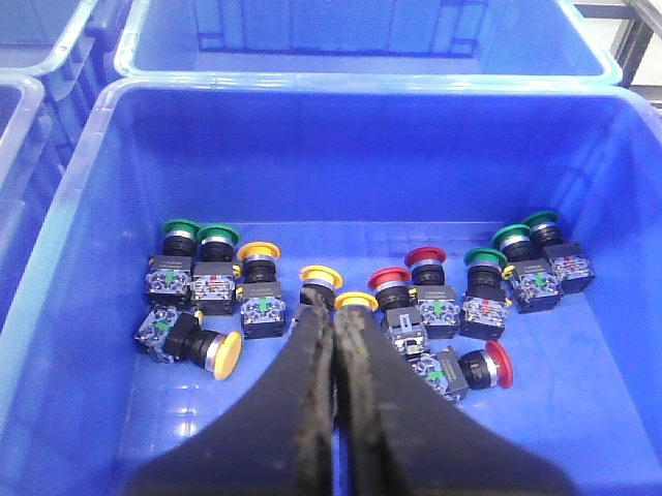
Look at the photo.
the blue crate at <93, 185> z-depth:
0.327 metres.
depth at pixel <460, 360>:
0.404 metres.
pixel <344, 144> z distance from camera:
0.434 metres.
